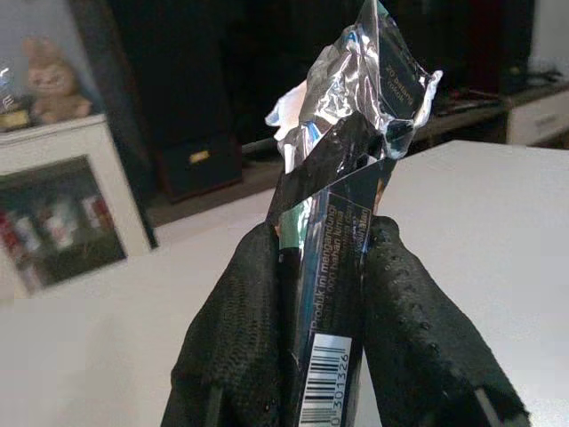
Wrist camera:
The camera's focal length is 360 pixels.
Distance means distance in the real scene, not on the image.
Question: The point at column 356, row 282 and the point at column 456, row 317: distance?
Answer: 2.2 cm.

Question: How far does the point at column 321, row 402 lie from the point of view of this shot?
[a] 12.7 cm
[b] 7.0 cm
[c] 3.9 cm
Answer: [b]

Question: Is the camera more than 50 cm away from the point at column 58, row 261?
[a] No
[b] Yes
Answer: [b]

